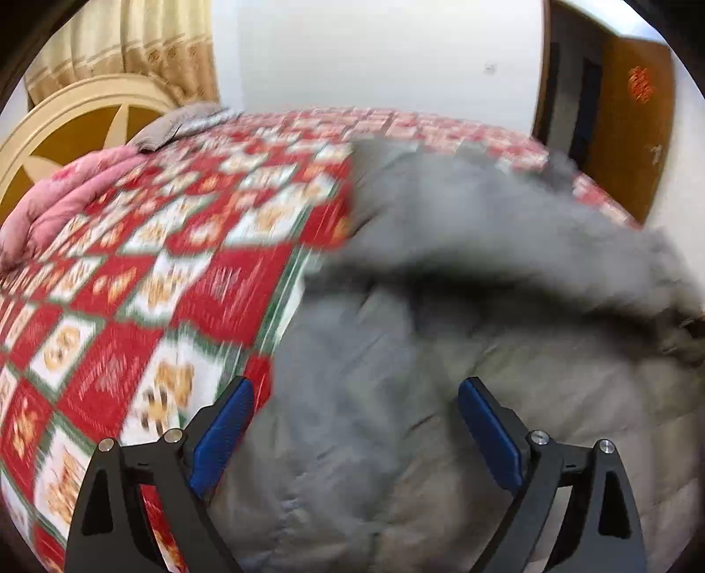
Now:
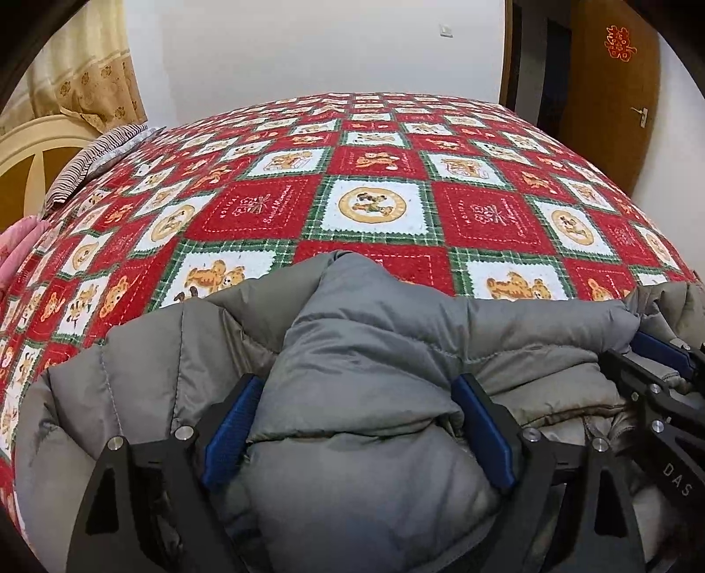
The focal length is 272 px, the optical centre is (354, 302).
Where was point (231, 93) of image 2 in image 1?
[298, 96]
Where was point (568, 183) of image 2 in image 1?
hidden
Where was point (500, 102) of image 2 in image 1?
[532, 135]
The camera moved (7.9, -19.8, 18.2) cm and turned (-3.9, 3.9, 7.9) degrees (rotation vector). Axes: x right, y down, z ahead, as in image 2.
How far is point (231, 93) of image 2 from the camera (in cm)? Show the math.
In image 1: (298, 96)
Lens distortion: too large to triangulate
Depth by eye ≈ 136.2 cm
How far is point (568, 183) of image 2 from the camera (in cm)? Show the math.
In image 1: hidden, so can't triangulate
Depth by eye ≈ 24.5 cm
